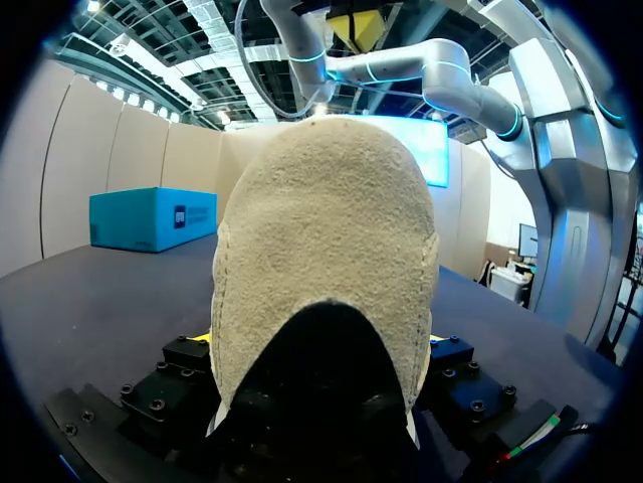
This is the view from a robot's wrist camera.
Input: Please report the distance between the lens and the spot at (400, 362).
Output: ~0.06 meters
Input: Looking at this photo, what's the depth of the spot at (266, 137)?
Output: ~2.32 meters
Input: Distance of the spot at (441, 163) from the lens?
Output: ~1.61 meters
Input: What distance is the spot at (171, 278) from the camera at?
Output: ~0.25 meters
Input: If I drew a straight line from the spot at (422, 377) to the spot at (171, 278), how long would it be?
Output: ~0.31 meters
Input: Estimate how far from the lens the spot at (456, 122) is.
Output: ~2.98 meters
Input: What distance is the spot at (422, 377) from the camera at?
Output: ~0.06 meters
Input: Range to the spot at (480, 205)?
Output: ~2.23 meters
